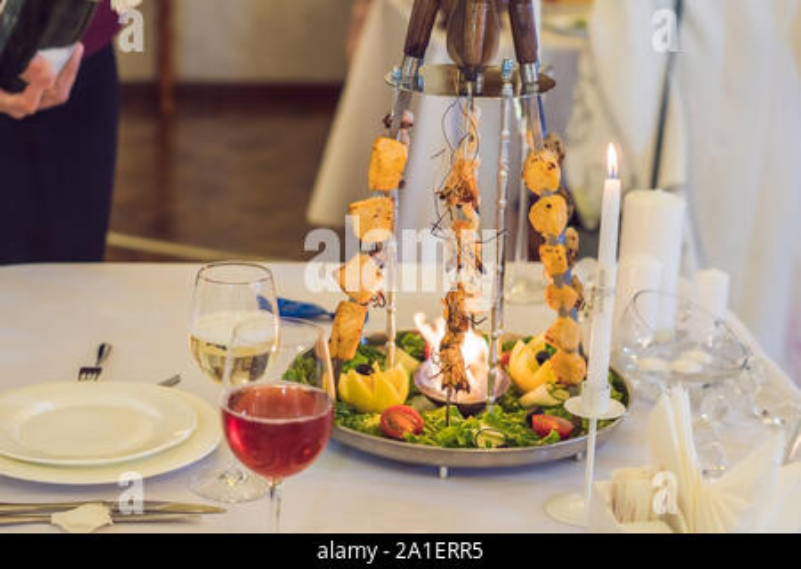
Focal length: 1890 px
**Tell me how far into the scene the metal serving platter sits, measured from the camera. A rough figure will do.**
~1.6 m

**Please compute the straight-line distance between the metal serving platter at (x=474, y=452) and the metal skewer rod at (x=501, y=233). A rough figure will do.**
~0.2 m

**How far does the candlestick holder at (x=591, y=400) sit from the vertical metal skewer stand at (x=508, y=96)? A rough figure will do.**
~0.3 m

**What distance is the candlestick holder at (x=591, y=400) from the camera at? A rough figure will do.**
~1.6 m

**Looking at this photo, is pixel (x=664, y=208) or pixel (x=216, y=473) farther from where the picture was taken?**
Pixel (x=664, y=208)

**Along the viewing direction, how far away is the metal skewer rod at (x=501, y=233)? A rough figure will do.**
~1.7 m

**Please give distance of pixel (x=216, y=473) from pixel (x=664, y=208). A rough figure will do.**
~0.6 m

